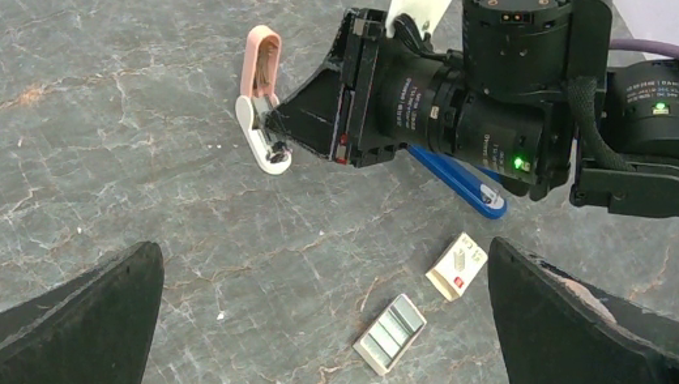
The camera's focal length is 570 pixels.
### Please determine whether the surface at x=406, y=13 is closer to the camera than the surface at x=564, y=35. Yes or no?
no

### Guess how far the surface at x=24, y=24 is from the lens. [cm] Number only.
40.3

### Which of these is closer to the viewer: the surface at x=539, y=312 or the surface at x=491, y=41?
surface at x=539, y=312

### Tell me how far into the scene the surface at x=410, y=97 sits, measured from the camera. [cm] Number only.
33.8

